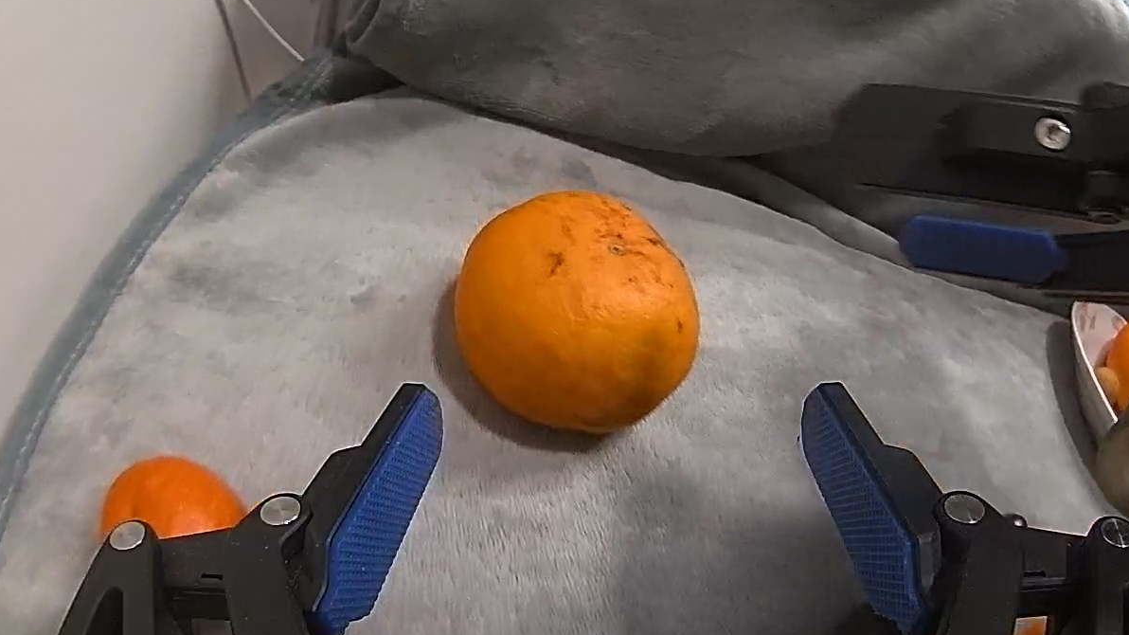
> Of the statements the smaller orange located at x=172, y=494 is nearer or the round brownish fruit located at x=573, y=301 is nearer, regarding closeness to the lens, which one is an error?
The round brownish fruit is nearer.
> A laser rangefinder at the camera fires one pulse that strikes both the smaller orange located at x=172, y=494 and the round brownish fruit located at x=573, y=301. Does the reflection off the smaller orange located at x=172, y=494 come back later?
No.
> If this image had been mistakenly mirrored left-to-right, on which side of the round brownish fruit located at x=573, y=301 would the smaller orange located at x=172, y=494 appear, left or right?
Right.
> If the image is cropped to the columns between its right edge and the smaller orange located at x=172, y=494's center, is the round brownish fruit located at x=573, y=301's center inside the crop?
Yes.
